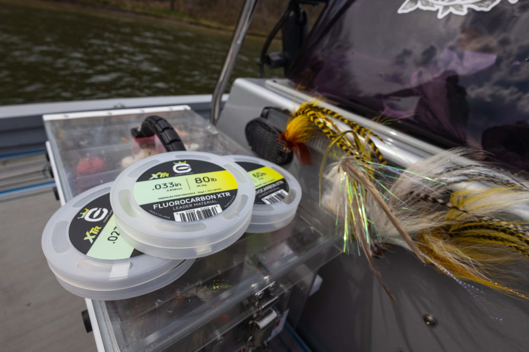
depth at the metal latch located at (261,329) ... 27.1 cm
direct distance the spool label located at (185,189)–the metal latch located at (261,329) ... 13.6 cm
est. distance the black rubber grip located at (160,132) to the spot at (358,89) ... 22.0 cm
